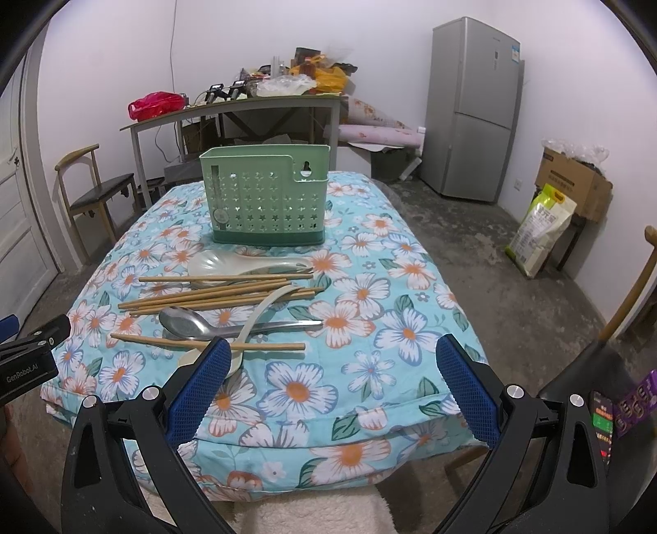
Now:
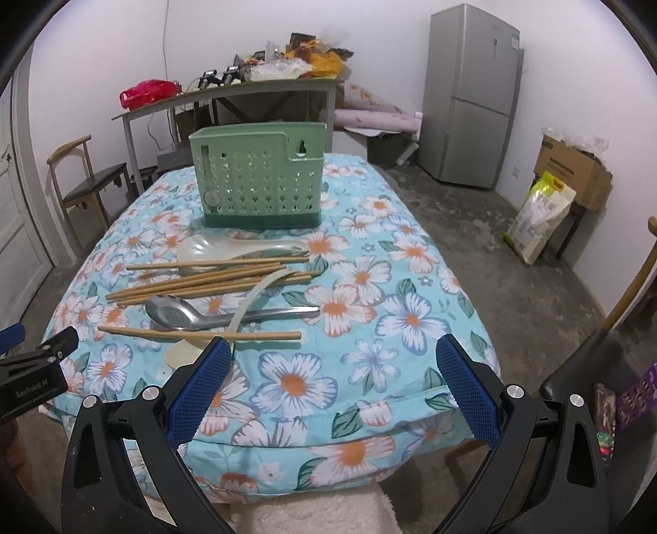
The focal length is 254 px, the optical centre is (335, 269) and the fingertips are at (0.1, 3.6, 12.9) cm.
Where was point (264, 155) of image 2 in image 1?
[271, 176]
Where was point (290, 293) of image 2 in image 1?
[295, 307]
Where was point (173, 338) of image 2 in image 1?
[185, 347]
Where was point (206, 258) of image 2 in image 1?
[216, 273]
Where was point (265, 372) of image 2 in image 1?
[271, 380]
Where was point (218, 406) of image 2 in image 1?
[227, 410]
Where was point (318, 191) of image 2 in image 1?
[322, 210]
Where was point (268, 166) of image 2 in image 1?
[275, 187]
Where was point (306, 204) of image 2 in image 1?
[311, 223]
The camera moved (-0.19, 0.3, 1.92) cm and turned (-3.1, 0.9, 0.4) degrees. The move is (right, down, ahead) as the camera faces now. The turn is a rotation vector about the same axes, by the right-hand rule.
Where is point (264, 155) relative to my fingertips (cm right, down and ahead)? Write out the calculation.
In image 1: (271, 176)
Lens distortion: too large to triangulate
Depth by eye ≈ 27.4 cm
Right of the camera ≈ -8.6 cm
Down from the camera ≈ -13.8 cm
Offset = (right, down, depth) - fingertips = (-8.6, -13.8, 27.4) - (0.1, 3.6, 12.9) = (-8.7, -17.4, 14.5) cm
Between the fingers? no
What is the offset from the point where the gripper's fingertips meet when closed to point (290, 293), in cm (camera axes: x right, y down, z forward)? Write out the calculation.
In image 1: (295, 307)
Lens distortion: small
Without the rotation = (295, 307) rotated by (3.1, -0.9, -0.4) degrees = (291, 293)
Disparity in x = 291 - 290 = 1 px, too small to triangulate
Depth by eye ≈ 25.4 cm
Right of the camera ≈ -4.7 cm
Down from the camera ≈ 2.4 cm
Offset = (right, down, depth) - fingertips = (-4.7, 2.4, 25.4) - (0.1, 3.6, 12.9) = (-4.8, -1.2, 12.5) cm
Between the fingers? no
